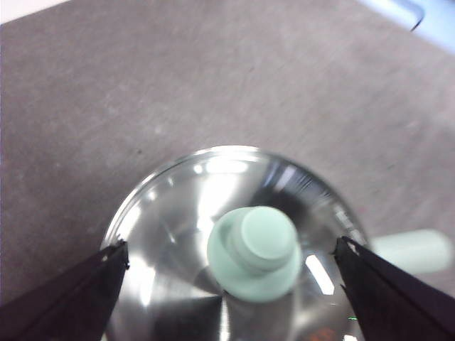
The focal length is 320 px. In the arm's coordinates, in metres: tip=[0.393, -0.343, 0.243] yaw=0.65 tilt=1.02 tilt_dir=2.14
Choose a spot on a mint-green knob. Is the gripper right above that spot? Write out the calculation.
Mint-green knob: pixel (253, 248)
Going straight down, the gripper lands at: (224, 286)
Gap right in the image ≈ 0.011 m
Gap up in the image ≈ 0.011 m
Image right, in the arm's axes = (cos(yaw), sin(yaw)) = (cos(0.65), sin(0.65)) = (0.796, 0.605)
Image up, in the arm's axes = (-sin(yaw), cos(yaw)) = (-0.605, 0.796)
Move = gap right · image right + gap up · image up = 0.011 · (0.796, 0.605) + 0.011 · (-0.605, 0.796) = (0.002, 0.015) m
Goal = tip + move = (0.393, -0.343) + (0.002, 0.015) = (0.395, -0.328) m
Distance to move = √(0.002² + 0.015²) = 0.015 m
Lined up (within 0.02 m)? 0.015 < 0.02, so yes
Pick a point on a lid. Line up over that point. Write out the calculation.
Lid: pixel (231, 185)
Going straight down, the gripper lands at: (224, 286)
Gap right in the image ≈ 0.007 m
Gap up in the image ≈ 0.079 m
Image right, in the arm's axes = (cos(yaw), sin(yaw)) = (cos(0.65), sin(0.65)) = (0.796, 0.605)
Image up, in the arm's axes = (-sin(yaw), cos(yaw)) = (-0.605, 0.796)
Move = gap right · image right + gap up · image up = 0.007 · (0.796, 0.605) + 0.079 · (-0.605, 0.796) = (-0.042, 0.067) m
Goal = tip + move = (0.393, -0.343) + (-0.042, 0.067) = (0.351, -0.276) m
Distance to move = √((-0.042)² + 0.067²) = 0.079 m
Lined up before moving (within 0.02 m)? 0.079 ≥ 0.02, so no
